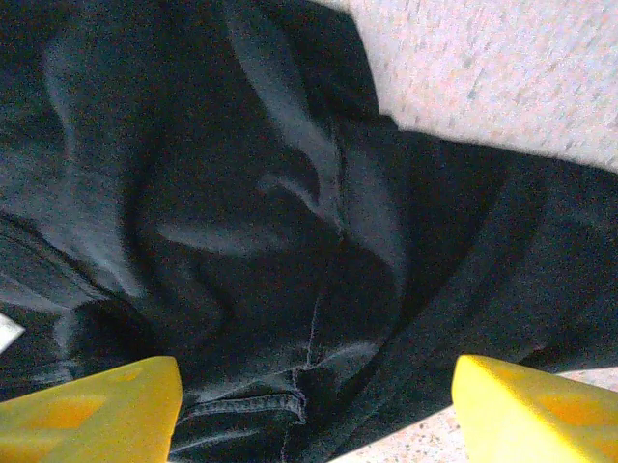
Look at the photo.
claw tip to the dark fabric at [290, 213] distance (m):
0.110
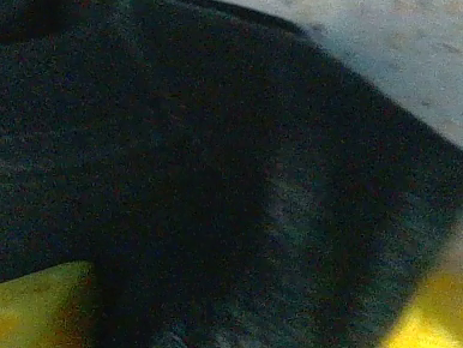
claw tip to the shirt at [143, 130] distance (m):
0.036
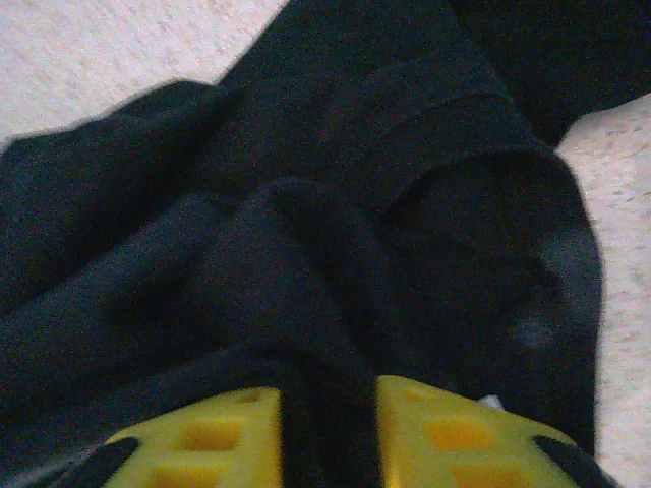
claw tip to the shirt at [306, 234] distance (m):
0.059
